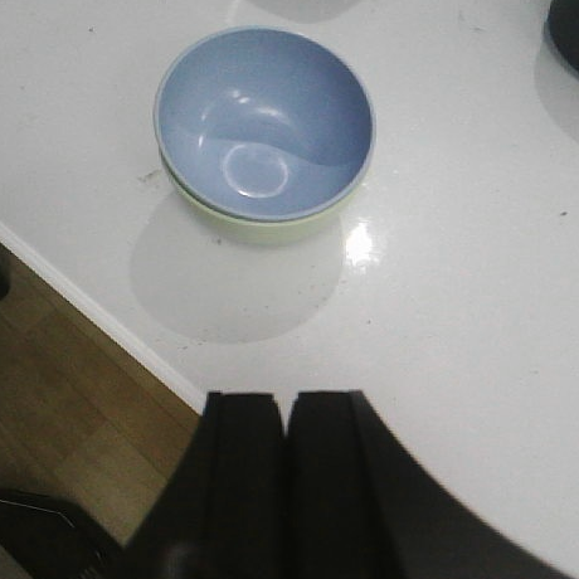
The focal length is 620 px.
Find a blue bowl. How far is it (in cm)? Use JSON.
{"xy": [266, 116], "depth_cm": 43.2}
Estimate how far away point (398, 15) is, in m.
0.54
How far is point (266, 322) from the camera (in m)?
0.39
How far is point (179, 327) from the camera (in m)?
0.39
